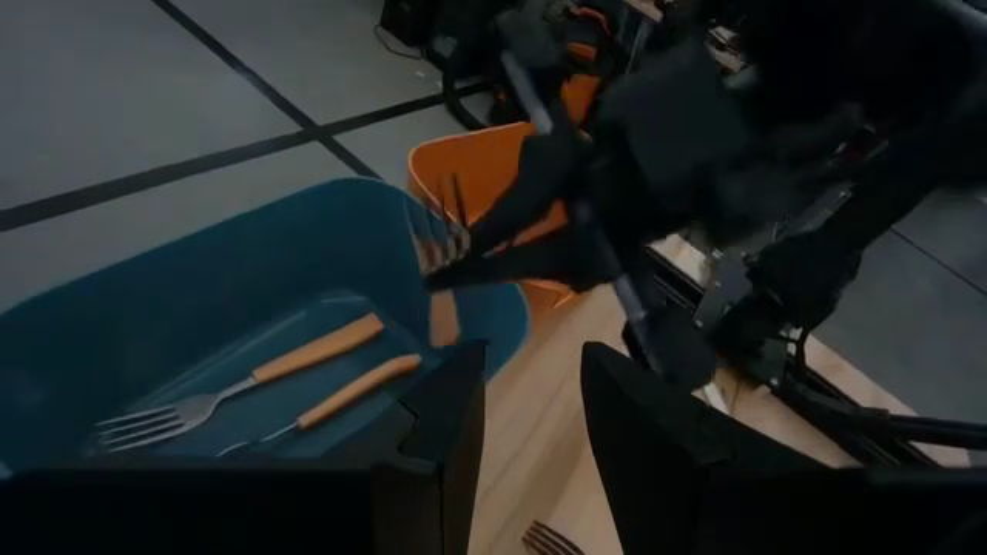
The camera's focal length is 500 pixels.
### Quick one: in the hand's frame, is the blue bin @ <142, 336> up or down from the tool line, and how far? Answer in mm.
73 mm down

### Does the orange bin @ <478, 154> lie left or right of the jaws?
left

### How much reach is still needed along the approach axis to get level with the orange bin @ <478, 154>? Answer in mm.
433 mm

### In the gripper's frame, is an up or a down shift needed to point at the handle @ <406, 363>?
down

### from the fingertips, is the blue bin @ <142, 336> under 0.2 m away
no

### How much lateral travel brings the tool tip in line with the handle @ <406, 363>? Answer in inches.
3.4 in left

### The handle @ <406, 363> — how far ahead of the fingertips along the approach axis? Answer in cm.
27.5 cm

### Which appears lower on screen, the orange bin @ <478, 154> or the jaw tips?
the jaw tips

